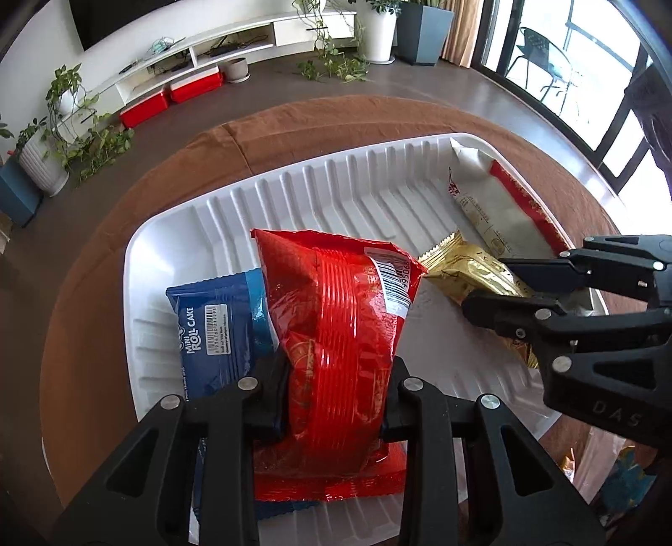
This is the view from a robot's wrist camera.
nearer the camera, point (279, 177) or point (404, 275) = point (404, 275)
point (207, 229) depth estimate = 0.164 m
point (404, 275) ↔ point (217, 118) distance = 1.442 m
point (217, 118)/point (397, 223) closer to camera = point (397, 223)
